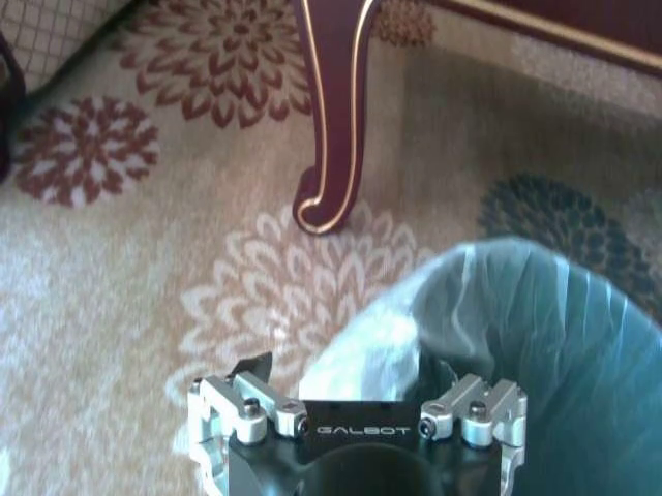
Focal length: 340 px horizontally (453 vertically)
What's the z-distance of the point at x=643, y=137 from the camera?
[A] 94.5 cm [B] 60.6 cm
A
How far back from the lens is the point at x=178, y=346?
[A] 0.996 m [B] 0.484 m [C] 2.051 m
B
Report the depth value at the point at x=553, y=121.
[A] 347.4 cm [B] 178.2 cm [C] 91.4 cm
C
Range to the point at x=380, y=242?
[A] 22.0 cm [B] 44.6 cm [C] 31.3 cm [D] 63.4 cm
D
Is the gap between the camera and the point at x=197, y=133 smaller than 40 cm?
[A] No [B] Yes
A
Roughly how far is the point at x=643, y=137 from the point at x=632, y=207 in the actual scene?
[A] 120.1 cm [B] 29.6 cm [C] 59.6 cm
B
